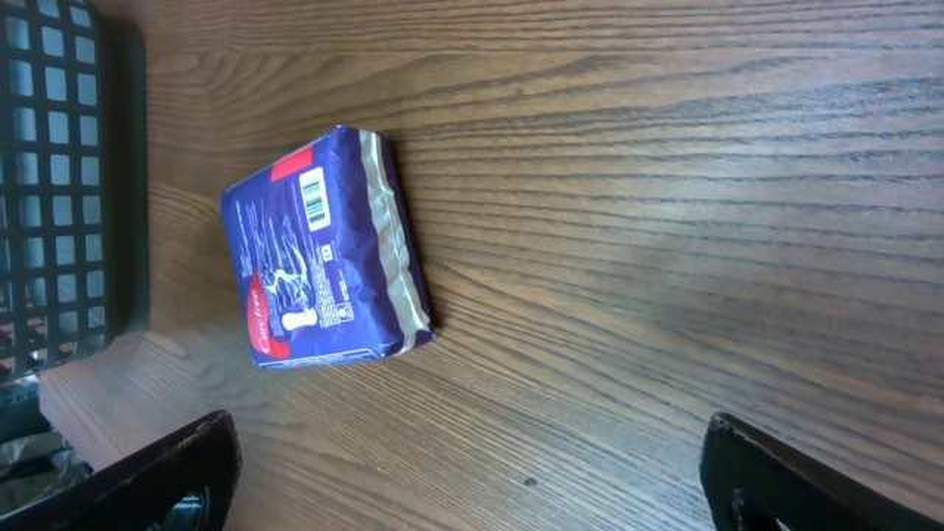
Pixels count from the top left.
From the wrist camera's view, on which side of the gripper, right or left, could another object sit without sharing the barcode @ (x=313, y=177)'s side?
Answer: right
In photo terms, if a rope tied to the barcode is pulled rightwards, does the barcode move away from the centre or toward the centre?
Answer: toward the centre
